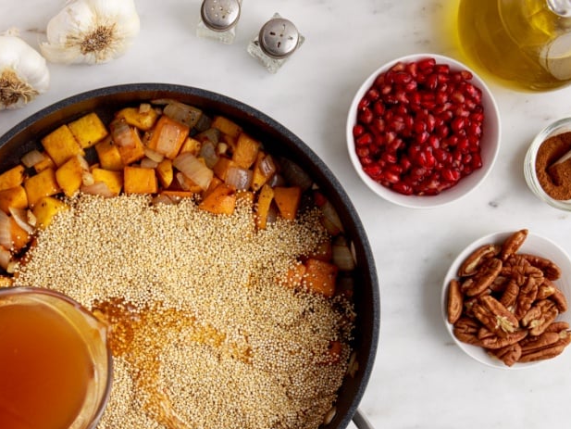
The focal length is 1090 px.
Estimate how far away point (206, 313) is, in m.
0.701
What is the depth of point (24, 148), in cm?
70.9
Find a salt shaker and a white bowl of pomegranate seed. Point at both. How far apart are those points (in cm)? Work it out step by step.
Salt shaker: pixel (275, 43), depth: about 69.6 cm
White bowl of pomegranate seed: pixel (424, 132), depth: about 69.1 cm
Difference in the image plane: about 11.0 cm
Depth difference = 69.6 - 69.1 = 0.5 cm
Straight-line distance = sqrt(difference in the image plane^2 + depth difference^2) = sqrt(11.0^2 + 0.5^2) = 11.0 cm
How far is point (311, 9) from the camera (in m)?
0.723
